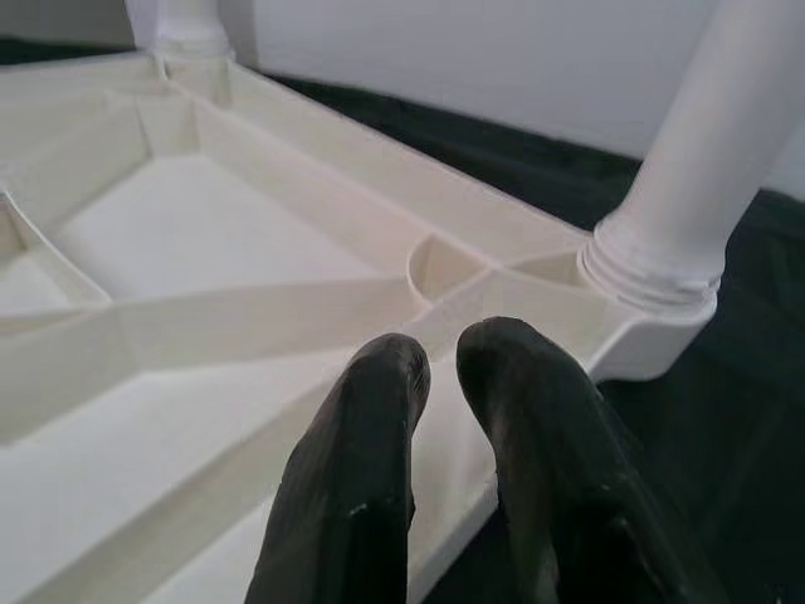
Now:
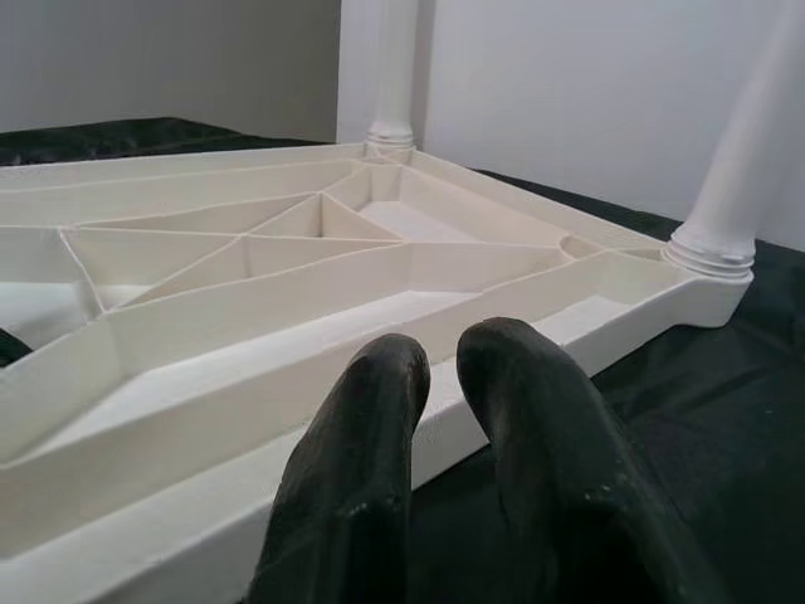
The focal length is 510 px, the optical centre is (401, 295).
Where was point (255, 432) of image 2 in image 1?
out of view
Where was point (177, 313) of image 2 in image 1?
out of view
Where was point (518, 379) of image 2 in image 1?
on the gripper
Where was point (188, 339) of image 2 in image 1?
out of view
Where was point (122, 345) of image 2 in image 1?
out of view
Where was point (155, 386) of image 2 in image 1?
out of view
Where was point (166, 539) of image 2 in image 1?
out of view
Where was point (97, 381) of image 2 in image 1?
out of view
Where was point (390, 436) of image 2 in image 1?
on the gripper
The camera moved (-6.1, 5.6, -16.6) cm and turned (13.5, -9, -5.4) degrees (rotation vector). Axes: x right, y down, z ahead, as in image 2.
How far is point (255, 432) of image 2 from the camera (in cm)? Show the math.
Match in image 1: out of view, so can't triangulate
Depth by eye ≈ 15.8 cm
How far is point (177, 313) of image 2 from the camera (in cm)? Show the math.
Match in image 1: out of view, so can't triangulate
Depth by eye ≈ 19.8 cm
